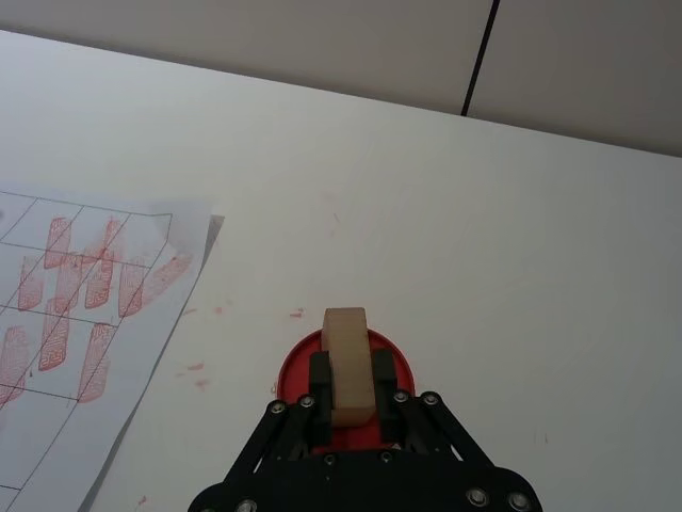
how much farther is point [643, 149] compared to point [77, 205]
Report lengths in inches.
3.7 inches.
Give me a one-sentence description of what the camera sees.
A black gripper holds a pale wooden block over a round red object on a white table, with a sheet of paper covered in red marks and a drawn grid off to the left.
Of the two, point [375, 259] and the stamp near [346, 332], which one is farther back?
Point [375, 259].
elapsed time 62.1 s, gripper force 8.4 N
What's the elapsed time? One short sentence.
The elapsed time is 62.1 s.
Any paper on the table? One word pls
Yes
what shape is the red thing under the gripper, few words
Round, like a disc
